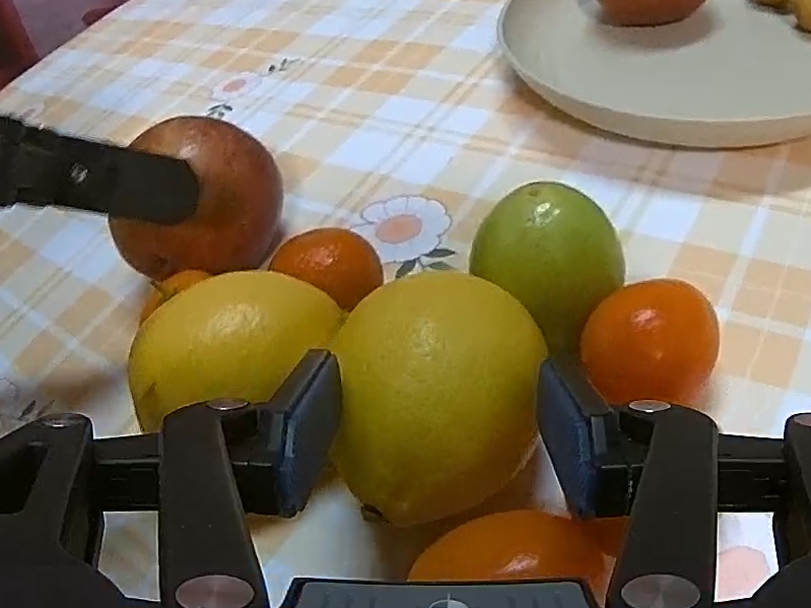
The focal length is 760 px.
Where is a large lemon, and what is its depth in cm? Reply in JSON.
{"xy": [436, 353], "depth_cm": 13.8}
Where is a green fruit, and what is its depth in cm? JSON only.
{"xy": [550, 248], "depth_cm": 20.2}
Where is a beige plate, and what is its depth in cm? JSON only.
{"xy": [725, 78], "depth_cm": 31.4}
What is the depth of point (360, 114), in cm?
36.2
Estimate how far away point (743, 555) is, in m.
0.16
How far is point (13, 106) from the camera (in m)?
0.48
